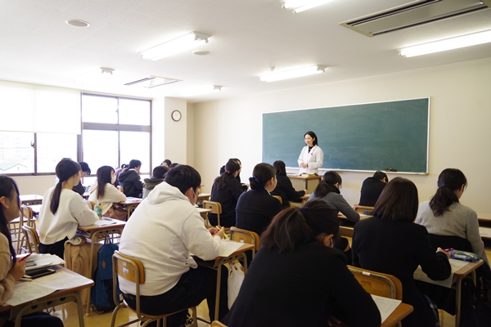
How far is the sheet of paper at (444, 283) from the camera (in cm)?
207.4
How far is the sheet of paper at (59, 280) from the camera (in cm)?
182.0
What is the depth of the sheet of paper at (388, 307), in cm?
155.0
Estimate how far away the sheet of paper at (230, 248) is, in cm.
240.1
